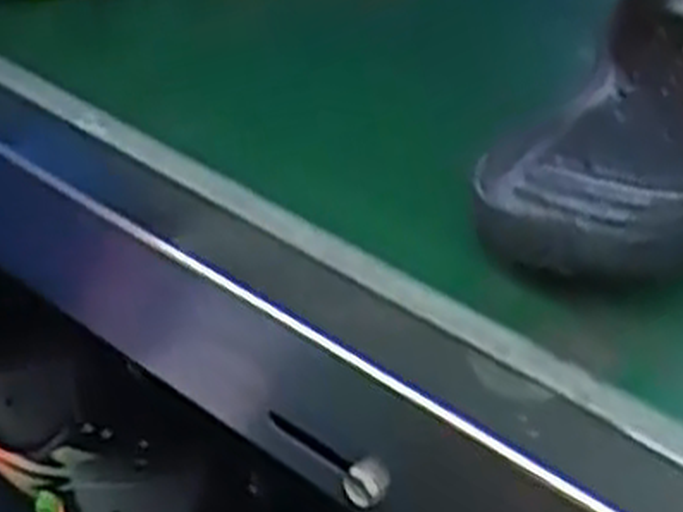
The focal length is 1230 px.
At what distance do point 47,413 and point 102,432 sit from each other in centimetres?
4.2

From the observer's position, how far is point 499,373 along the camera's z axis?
0.472m

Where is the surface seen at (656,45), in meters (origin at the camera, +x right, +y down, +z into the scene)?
(0.159, -0.106, 0.627)

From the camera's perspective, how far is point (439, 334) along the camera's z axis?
46.3 centimetres

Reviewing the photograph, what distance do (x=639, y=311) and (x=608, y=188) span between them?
0.064m

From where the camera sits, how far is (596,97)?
55.4 cm

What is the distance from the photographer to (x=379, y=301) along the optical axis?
464 millimetres

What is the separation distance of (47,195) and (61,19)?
21.9 centimetres

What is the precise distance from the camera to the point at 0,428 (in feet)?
2.909

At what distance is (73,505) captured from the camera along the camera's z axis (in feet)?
2.555

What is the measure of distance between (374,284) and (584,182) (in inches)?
4.34

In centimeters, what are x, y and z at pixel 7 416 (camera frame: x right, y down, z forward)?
(-24.1, 11.6, 88.2)

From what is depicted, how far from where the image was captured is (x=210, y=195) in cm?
52.5

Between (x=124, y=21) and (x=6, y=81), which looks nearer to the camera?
(x=6, y=81)

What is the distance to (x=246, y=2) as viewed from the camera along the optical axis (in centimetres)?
83.1

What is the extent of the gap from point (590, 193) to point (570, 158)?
0.031m

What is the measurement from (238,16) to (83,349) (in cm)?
24.8

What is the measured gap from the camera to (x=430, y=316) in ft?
1.506

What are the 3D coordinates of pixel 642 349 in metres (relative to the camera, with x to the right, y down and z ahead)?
(0.113, 0.035, 0.457)
